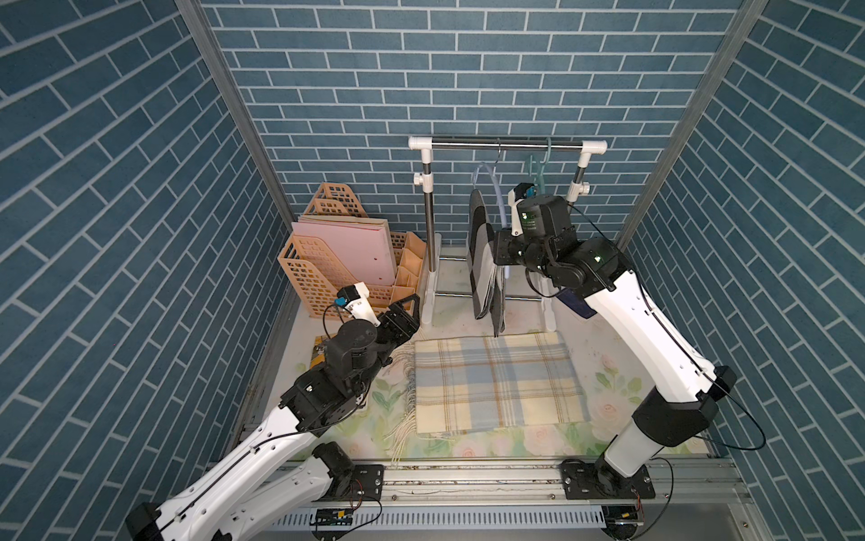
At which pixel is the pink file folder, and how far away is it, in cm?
(365, 254), 92.3 cm
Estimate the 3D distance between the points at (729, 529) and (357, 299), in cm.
93.1
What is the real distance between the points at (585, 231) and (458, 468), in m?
0.90
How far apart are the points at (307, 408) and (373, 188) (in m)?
0.77
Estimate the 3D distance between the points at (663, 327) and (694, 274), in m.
0.60
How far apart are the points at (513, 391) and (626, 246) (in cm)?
74.5
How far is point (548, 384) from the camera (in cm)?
89.2
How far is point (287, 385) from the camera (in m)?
0.90
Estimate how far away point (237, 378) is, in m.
0.88
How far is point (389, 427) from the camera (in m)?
0.83
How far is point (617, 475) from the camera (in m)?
0.65
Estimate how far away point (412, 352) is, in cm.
95.4
